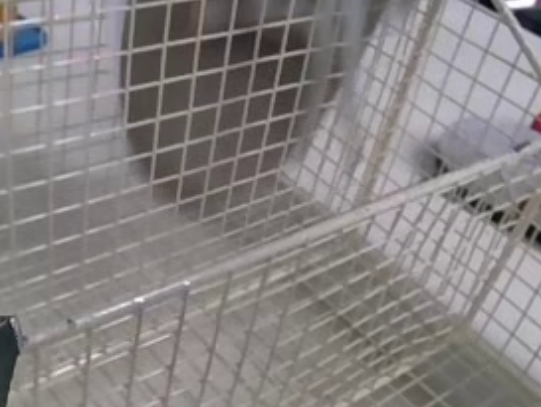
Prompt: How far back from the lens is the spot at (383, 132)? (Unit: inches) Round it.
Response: 14 inches

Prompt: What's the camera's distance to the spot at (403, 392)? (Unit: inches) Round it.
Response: 14 inches

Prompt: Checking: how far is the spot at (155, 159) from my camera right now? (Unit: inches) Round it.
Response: 14 inches

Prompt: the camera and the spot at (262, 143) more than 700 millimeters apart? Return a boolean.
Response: false

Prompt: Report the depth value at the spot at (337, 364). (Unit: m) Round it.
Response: 0.35 meters

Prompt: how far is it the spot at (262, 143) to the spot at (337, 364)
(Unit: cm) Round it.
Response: 10 centimeters

